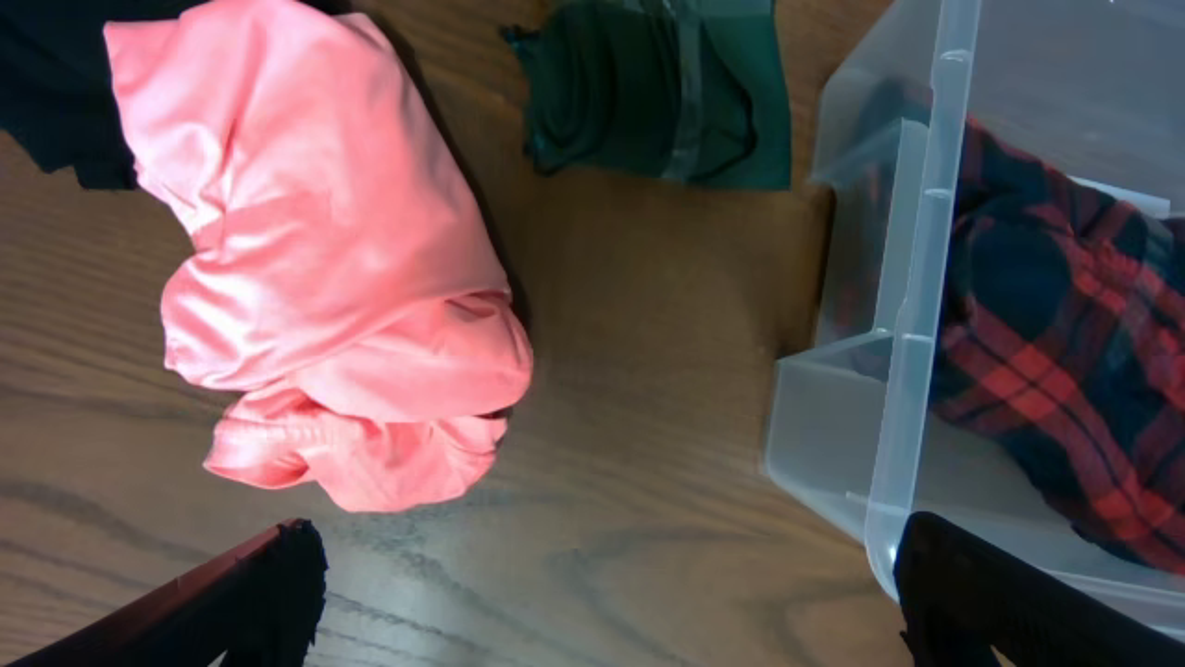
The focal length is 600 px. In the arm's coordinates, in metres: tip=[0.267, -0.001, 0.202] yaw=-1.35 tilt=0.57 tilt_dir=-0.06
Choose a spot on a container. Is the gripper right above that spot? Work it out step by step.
Container: pixel (917, 373)
Spot straight below the gripper: (518, 436)
Gap right in the image: about 0.122 m
Gap up in the image: about 0.030 m
Image right, in the arm's axes = (cos(yaw), sin(yaw)) = (cos(-1.35), sin(-1.35)) = (0.219, -0.976)
Image up, in the arm's axes = (-sin(yaw), cos(yaw)) = (0.976, 0.219)
Move = gap right * image right + gap up * image up = 0.122 * (0.219, -0.976) + 0.030 * (0.976, 0.219) = (0.056, -0.113) m
New position = tip + move = (0.267, -0.001) + (0.056, -0.113) = (0.323, -0.114) m
Length of the move = sqrt(0.056^2 + (-0.113)^2) = 0.126 m
Lined up (within 0.02 m)? 0.126 >= 0.02, so no
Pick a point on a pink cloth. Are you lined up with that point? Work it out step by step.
Pink cloth: pixel (336, 278)
Spot straight below the gripper: (518, 436)
Gap right in the image: about -0.079 m
Gap up in the image: about 0.068 m
Image right, in the arm's axes = (cos(yaw), sin(yaw)) = (cos(-1.35), sin(-1.35)) = (0.219, -0.976)
Image up, in the arm's axes = (-sin(yaw), cos(yaw)) = (0.976, 0.219)
Move = gap right * image right + gap up * image up = -0.079 * (0.219, -0.976) + 0.068 * (0.976, 0.219) = (0.049, 0.092) m
New position = tip + move = (0.267, -0.001) + (0.049, 0.092) = (0.316, 0.091) m
Length of the move = sqrt(0.049^2 + 0.092^2) = 0.104 m
Lined up (within 0.02 m)? 0.104 >= 0.02, so no
